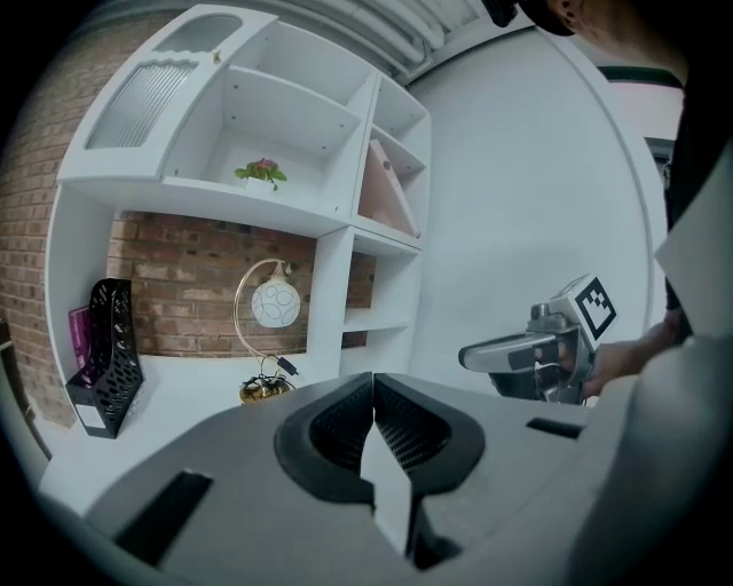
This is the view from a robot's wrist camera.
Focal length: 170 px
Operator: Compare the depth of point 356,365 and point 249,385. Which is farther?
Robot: point 356,365
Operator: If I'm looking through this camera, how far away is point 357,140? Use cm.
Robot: 38.4
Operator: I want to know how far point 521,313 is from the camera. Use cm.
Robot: 44.3
